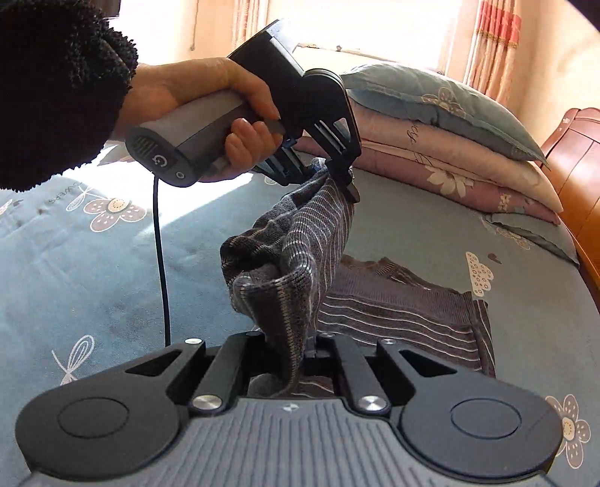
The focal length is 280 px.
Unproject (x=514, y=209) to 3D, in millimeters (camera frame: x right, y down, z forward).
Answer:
(683, -148, 645)

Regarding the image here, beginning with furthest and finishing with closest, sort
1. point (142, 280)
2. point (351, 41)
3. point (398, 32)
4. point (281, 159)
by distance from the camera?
point (351, 41), point (398, 32), point (142, 280), point (281, 159)

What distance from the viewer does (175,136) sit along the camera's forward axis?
120 mm

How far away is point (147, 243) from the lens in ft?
1.383

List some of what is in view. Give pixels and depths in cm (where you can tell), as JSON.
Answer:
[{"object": "black cable", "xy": [161, 262]}, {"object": "sweater", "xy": [405, 311], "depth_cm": 34.7}]

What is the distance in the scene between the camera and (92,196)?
515 millimetres

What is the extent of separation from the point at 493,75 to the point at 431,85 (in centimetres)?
154.2

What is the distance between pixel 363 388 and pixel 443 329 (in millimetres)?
337

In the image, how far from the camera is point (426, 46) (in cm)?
152.6

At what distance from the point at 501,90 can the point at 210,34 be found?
93.95 inches

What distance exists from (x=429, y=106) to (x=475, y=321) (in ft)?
1.836

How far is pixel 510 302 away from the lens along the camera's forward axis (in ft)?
1.345

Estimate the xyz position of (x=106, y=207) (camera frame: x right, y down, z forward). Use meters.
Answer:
(-0.392, -0.107, 0.490)

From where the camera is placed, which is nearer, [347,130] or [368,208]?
[347,130]

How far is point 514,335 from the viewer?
350 mm

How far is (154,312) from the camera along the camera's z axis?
32.4cm

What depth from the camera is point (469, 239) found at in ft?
1.845

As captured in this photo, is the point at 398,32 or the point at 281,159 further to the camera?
the point at 398,32
